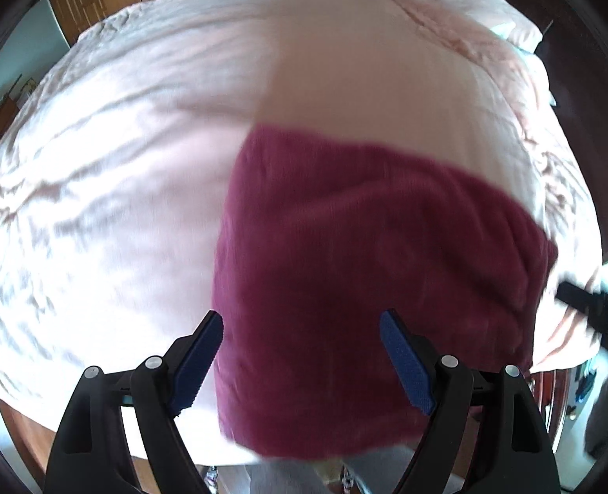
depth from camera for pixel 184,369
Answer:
7.1cm
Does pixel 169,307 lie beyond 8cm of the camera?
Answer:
yes
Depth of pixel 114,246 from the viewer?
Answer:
19.7cm
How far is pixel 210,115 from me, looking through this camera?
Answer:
23.5cm
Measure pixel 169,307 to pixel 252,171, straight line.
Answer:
14.1cm
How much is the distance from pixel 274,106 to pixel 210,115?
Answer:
7.5cm
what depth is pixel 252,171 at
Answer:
16.4cm
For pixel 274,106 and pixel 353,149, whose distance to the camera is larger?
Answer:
pixel 274,106
